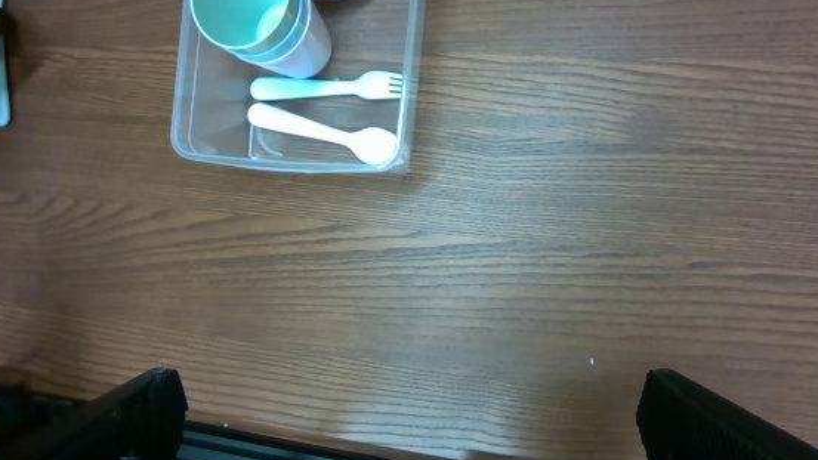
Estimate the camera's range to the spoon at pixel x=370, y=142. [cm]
42.7
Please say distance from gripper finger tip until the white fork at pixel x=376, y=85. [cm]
36.6
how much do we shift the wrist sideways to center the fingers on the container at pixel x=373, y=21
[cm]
left 3.1
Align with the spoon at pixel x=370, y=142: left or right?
left
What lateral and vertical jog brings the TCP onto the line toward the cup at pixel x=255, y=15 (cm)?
left 12.2, up 6.2
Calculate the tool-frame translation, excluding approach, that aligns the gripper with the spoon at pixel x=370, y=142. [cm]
left 3.2, down 4.3
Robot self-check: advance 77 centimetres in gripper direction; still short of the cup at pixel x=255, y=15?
Nope.
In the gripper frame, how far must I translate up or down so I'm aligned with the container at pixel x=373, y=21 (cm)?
up 5.5
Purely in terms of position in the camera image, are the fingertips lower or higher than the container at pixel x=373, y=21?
Lower.
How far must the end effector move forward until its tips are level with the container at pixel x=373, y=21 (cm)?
41.1
